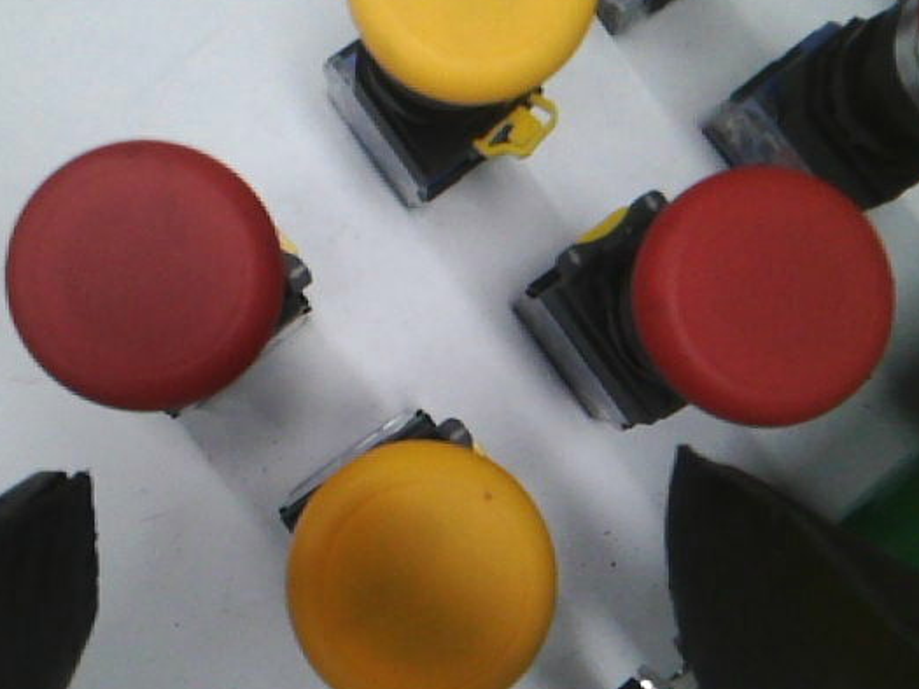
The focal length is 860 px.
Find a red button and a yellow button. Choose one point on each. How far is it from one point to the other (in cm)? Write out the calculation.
Red button: pixel (144, 264), depth ≈ 11.9 cm
Yellow button: pixel (420, 579), depth ≈ 11.8 cm
Offset across the image ≈ 5.8 cm
Depth offset = 11.9 − 11.8 = 0.1 cm
Distance = √(offset across the image² + depth offset²) = √(5.8² + 0.1²) = 5.8 cm
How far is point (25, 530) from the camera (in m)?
0.09
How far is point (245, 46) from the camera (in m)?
0.20
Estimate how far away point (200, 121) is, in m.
0.20
